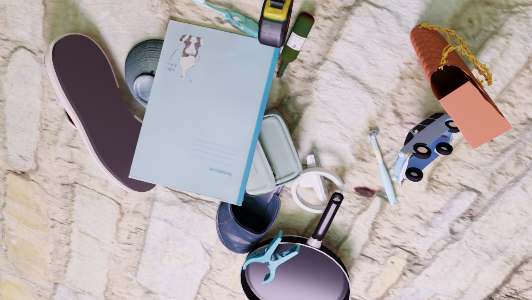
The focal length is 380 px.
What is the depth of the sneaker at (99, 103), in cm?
67.3
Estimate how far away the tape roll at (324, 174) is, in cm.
67.4
